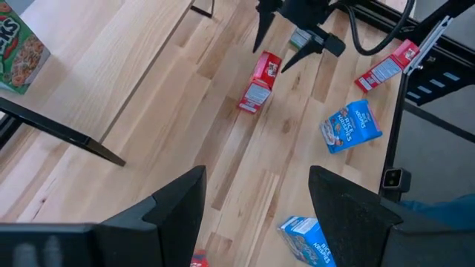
In the pointing direction, the distance still to close between the jaws and the red cereal box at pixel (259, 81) is 33.0 centimeters.
